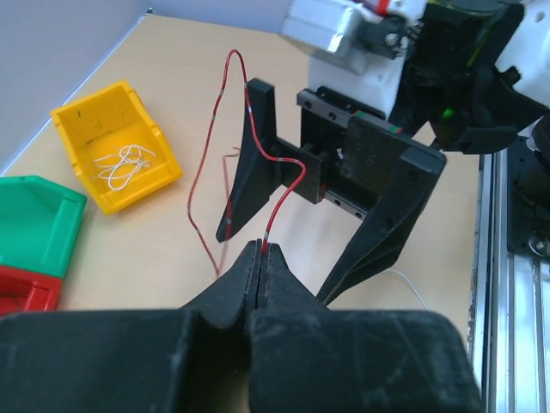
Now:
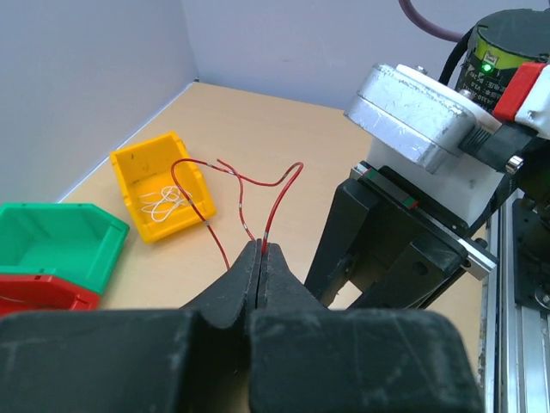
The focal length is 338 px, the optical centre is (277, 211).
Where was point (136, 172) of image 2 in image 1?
[87, 131]
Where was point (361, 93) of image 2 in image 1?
moved
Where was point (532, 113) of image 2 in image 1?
moved
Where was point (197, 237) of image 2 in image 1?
[163, 202]
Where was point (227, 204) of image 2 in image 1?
[195, 161]
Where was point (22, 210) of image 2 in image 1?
out of view
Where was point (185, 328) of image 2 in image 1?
on the gripper
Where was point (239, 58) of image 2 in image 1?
out of view
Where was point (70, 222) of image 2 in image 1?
[15, 198]
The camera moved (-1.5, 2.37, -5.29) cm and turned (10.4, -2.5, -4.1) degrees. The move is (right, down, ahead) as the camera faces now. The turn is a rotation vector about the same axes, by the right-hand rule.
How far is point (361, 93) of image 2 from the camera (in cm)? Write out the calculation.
In image 1: it moved, so can't triangulate
Depth by eye ≈ 13.0 cm
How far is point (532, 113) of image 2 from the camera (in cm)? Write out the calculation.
In image 1: it moved, so can't triangulate
Depth by eye ≈ 11.4 cm
